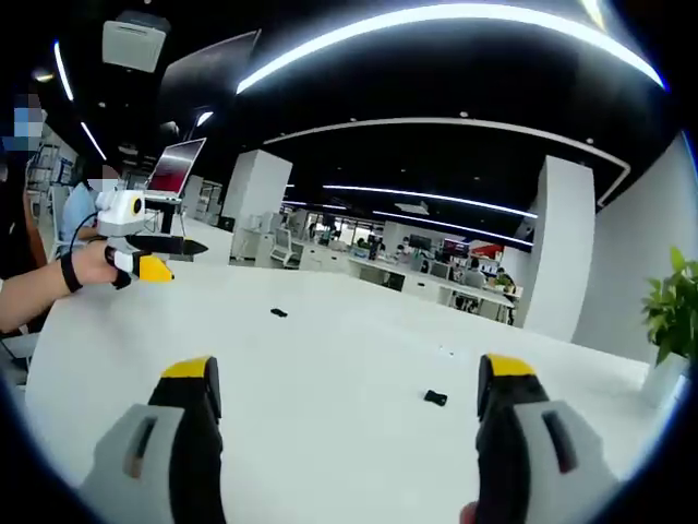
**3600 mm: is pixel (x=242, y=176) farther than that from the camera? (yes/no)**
Yes

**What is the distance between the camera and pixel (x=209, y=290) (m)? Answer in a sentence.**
Pixel (x=209, y=290) sits 0.437 m from the camera.

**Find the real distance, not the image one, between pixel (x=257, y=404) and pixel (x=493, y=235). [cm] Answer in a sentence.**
Going straight from pixel (x=257, y=404) to pixel (x=493, y=235) covers 551.2 cm.

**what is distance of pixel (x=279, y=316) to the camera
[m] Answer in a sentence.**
Relative to the camera, pixel (x=279, y=316) sits at a depth of 0.423 m.

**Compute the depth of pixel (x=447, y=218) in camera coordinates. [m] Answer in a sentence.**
Pixel (x=447, y=218) lies at roughly 4.920 m from the camera.

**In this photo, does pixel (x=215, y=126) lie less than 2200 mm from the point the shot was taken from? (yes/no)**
No

